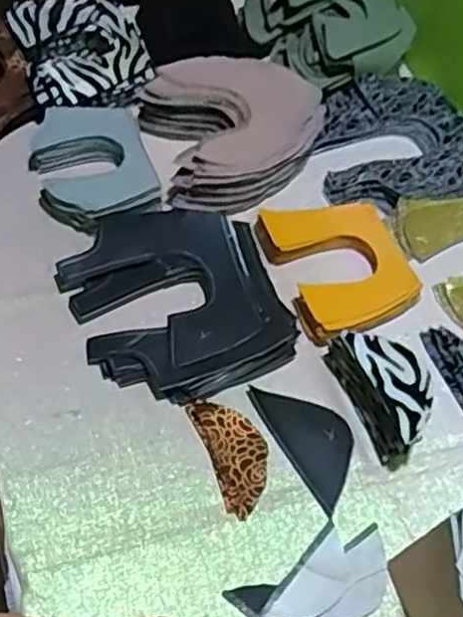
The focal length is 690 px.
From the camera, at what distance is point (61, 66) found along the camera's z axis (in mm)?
782

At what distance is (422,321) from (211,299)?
0.688 feet

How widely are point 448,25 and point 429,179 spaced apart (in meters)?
0.210

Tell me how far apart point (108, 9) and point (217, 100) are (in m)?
0.178

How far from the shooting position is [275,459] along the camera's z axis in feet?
1.984

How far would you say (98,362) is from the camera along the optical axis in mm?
627

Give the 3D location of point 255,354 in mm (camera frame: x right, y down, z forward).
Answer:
(19, 45, 641)

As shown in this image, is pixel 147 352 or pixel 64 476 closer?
pixel 64 476

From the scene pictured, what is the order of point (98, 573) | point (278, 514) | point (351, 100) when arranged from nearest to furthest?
point (98, 573)
point (278, 514)
point (351, 100)

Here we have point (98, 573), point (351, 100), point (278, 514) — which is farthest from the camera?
point (351, 100)

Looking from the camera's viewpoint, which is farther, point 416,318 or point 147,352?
point 416,318

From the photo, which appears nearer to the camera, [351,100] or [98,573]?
[98,573]

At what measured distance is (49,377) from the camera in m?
0.618

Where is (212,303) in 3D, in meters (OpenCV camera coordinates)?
(-0.020, -0.002, 0.664)

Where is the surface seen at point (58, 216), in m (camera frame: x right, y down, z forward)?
(-0.181, -0.092, 0.722)

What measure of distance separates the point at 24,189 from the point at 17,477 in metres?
0.333

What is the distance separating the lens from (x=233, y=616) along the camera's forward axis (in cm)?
51.1

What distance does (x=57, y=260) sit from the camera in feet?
2.291

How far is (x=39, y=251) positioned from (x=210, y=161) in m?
0.196

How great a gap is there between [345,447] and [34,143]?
46.1 centimetres

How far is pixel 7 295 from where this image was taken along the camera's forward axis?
0.662 meters

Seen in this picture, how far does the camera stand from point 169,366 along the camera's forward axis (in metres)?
0.621

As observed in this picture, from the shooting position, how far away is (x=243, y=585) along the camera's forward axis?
52.9 cm
